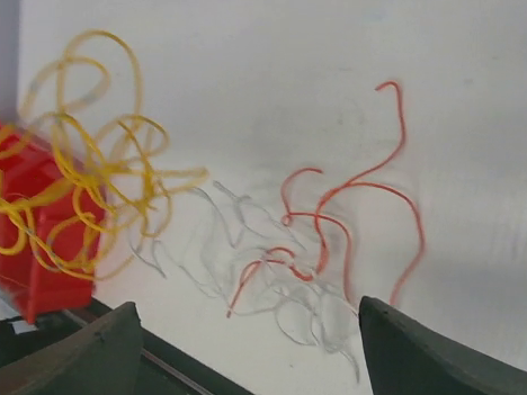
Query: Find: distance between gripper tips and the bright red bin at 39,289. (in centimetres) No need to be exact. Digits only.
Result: 42
